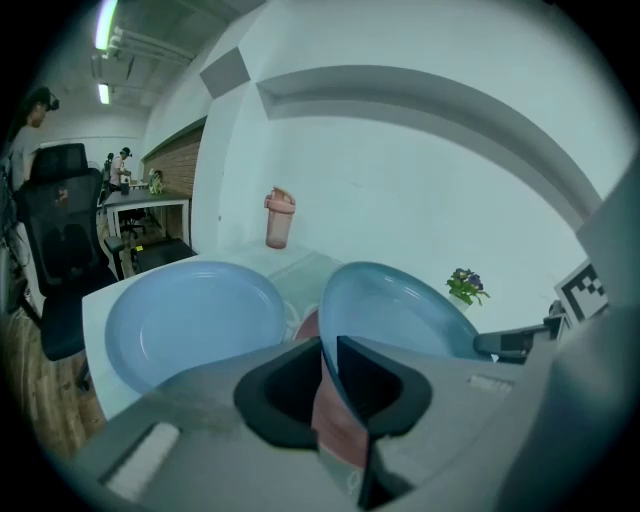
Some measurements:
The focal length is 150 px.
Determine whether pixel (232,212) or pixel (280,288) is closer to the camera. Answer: pixel (280,288)
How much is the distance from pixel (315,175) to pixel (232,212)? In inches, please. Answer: 18.6
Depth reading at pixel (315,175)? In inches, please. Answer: 23.8
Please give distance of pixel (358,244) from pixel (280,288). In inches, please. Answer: 15.9
